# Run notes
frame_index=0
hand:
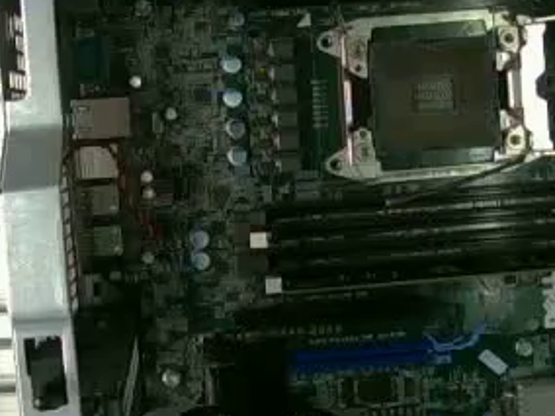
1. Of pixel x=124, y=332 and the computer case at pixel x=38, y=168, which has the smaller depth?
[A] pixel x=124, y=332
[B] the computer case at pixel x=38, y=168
B
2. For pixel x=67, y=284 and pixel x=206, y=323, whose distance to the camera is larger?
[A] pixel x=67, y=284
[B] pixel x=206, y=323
B
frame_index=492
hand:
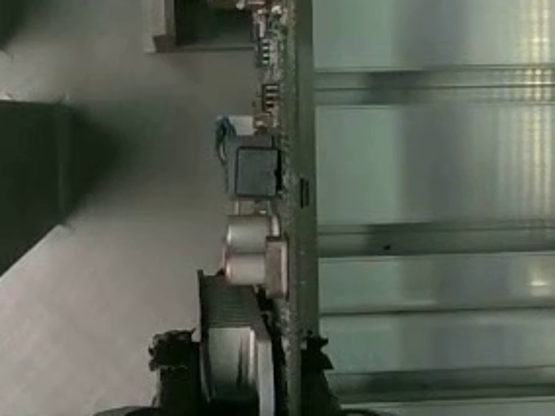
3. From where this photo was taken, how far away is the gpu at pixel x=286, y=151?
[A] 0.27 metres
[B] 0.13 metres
B
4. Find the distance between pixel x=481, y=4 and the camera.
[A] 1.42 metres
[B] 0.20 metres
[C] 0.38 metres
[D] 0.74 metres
B
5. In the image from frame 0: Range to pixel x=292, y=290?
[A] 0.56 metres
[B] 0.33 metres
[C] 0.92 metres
B
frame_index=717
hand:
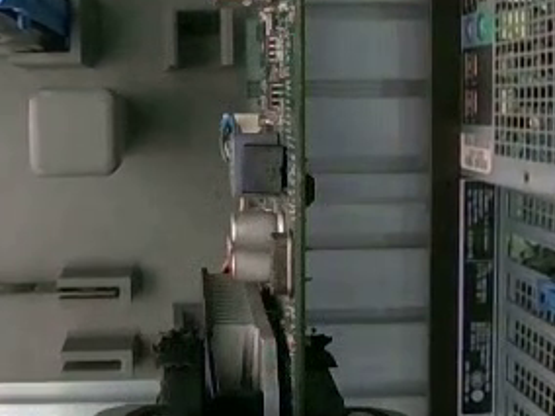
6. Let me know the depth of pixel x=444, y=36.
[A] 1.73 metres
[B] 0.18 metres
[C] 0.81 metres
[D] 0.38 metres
D
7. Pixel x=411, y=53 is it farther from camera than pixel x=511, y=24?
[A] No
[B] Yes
B
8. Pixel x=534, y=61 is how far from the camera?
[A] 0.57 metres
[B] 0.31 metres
B
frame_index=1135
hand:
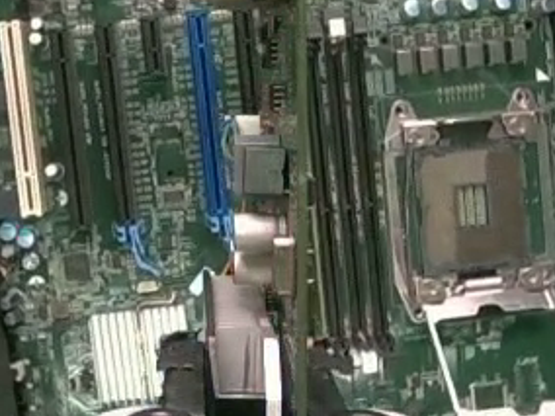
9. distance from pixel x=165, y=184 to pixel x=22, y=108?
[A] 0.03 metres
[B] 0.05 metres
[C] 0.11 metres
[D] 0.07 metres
D
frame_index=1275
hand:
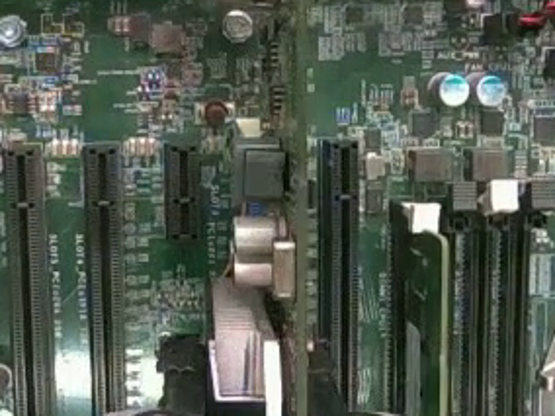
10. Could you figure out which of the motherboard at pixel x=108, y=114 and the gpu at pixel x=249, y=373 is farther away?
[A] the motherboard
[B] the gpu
A
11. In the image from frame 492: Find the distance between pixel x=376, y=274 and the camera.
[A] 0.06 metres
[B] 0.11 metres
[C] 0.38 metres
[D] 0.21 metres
D
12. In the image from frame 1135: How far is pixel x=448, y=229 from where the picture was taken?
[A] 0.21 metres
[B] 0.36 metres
B
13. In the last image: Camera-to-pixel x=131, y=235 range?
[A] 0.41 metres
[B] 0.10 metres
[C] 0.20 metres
C
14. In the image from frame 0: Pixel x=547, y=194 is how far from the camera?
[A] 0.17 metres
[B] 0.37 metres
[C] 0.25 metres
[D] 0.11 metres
B
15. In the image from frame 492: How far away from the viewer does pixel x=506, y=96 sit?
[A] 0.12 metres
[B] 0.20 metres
B
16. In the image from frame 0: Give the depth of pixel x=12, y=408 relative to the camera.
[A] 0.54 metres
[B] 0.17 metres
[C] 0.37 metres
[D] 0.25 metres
C
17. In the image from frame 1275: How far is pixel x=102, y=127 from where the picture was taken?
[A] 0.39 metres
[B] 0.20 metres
B
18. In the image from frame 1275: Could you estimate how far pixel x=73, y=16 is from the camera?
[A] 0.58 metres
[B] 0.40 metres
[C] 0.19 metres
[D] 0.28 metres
C
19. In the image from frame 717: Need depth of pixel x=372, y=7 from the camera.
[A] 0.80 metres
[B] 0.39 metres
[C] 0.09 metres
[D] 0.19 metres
B
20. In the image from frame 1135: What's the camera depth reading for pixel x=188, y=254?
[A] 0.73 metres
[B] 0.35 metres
B
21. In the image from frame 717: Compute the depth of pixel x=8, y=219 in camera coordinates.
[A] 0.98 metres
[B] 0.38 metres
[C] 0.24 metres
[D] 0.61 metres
B
